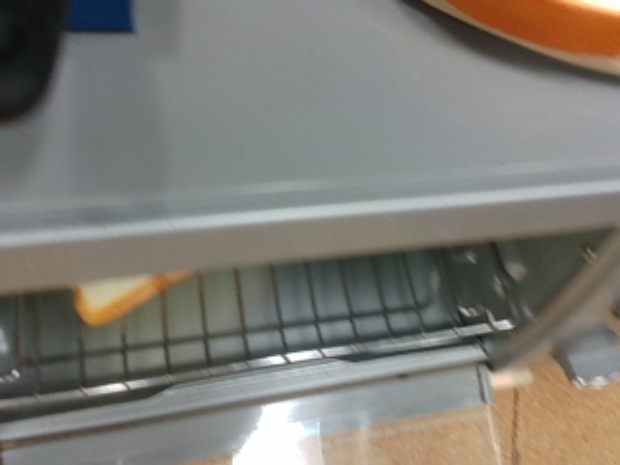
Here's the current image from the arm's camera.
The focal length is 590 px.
* **the spot at pixel (400, 239) compared to the spot at pixel (293, 268), nearer:** the spot at pixel (400, 239)
* **toast (x, y):** (126, 297)
